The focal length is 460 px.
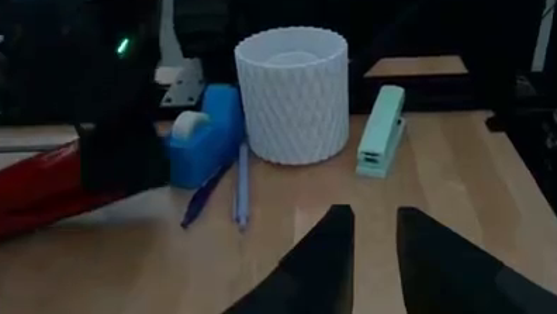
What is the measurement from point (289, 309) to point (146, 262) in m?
0.384

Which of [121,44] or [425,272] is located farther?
[121,44]

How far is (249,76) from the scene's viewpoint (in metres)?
0.464

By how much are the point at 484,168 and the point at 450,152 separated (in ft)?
0.146

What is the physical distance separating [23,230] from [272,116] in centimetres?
25.2

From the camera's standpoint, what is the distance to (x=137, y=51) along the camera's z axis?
0.896ft

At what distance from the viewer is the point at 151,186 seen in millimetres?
353

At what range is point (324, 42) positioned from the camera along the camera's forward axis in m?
0.505

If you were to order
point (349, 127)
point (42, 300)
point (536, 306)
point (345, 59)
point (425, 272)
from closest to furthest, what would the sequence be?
point (536, 306) → point (425, 272) → point (42, 300) → point (345, 59) → point (349, 127)

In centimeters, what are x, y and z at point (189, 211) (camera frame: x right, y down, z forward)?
(-8.6, 5.4, 46.5)

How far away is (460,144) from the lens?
1.705ft

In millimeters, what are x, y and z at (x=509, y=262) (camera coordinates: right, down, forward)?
(197, 90, 368)

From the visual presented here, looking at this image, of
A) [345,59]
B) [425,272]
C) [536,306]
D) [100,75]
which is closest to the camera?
[536,306]

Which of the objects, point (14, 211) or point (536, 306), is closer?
point (536, 306)

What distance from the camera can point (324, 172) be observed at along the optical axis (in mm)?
503

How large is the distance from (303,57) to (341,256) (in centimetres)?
45.5

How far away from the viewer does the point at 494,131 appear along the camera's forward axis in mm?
535

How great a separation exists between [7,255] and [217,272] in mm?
202

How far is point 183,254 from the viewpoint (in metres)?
0.422

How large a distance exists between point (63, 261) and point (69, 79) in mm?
235

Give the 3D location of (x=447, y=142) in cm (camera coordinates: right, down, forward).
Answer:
(20.3, -1.7, 52.5)

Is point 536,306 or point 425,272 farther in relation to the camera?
point 425,272

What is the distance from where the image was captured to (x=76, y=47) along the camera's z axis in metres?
0.247
